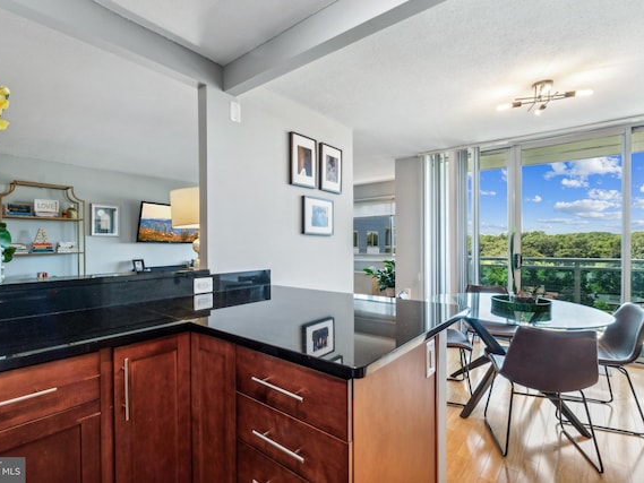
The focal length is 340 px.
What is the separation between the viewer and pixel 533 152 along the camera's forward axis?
12.4 feet

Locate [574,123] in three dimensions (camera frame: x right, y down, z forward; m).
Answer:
(2.38, -1.11, 3.27)

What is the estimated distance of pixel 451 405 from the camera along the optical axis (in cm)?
243

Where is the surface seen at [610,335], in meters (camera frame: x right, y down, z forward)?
(2.02, 0.66, 2.44)

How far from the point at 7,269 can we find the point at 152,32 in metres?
3.83

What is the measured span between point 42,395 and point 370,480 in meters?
0.94

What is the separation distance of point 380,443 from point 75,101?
2.95m

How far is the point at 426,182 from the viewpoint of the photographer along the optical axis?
14.3ft

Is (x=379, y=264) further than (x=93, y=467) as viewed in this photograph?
Yes

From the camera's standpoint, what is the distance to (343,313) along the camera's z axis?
1383mm

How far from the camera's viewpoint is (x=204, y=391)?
1.20 meters

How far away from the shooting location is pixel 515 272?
382 centimetres

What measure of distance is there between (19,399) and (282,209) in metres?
1.82

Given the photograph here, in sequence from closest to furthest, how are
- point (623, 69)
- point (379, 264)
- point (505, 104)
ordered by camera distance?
point (623, 69) → point (505, 104) → point (379, 264)

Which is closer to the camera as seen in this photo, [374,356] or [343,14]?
[374,356]

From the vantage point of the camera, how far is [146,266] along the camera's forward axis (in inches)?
202

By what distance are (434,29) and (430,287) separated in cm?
320

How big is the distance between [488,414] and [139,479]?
7.02 ft

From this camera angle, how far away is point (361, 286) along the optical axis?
643 cm

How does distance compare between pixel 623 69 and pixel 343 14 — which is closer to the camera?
pixel 343 14

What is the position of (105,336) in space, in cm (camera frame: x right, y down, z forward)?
(-69, 30, 104)

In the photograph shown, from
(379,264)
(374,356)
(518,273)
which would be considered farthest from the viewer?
(379,264)

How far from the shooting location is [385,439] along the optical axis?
99 centimetres
